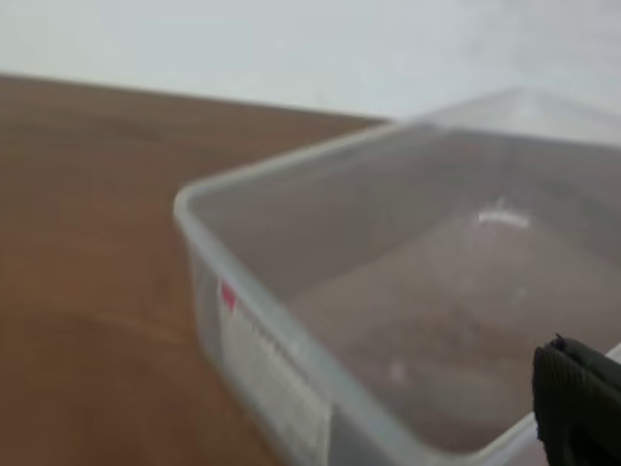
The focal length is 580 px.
<question>How far to go forward till I'm level with the container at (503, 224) in centimetres? Round it.</question>
<answer>32 cm</answer>
<question>How far does the container sit to either side of the jaws in centimetres? Round it.</question>
<answer>right: 20 cm</answer>
